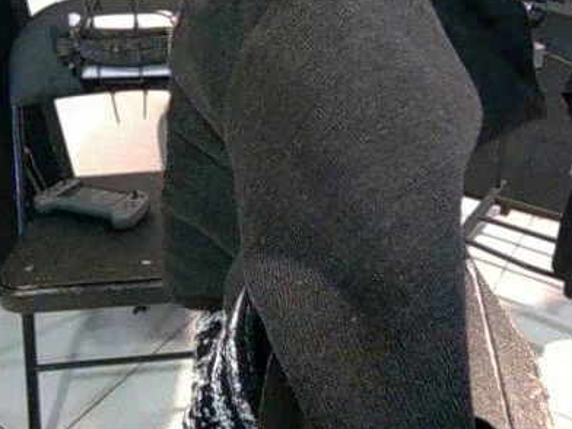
* **the dark controller near (x=89, y=202) range from camera:** 0.99 metres.
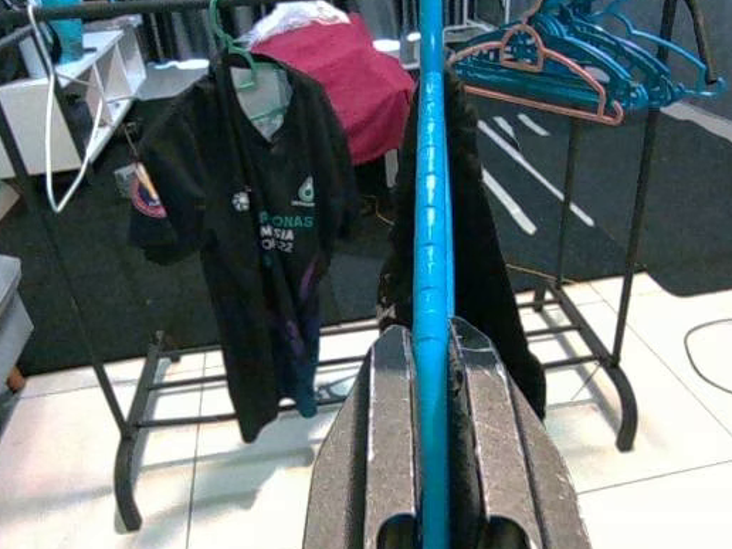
* **the black T-shirt near (x=256, y=217) range from camera:** 0.94 metres.
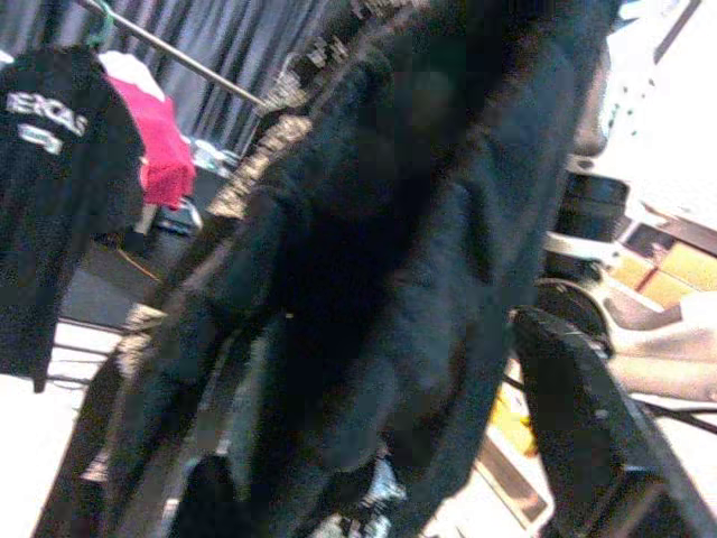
* **the surface at (x=575, y=410) range from camera:** 0.08 metres.
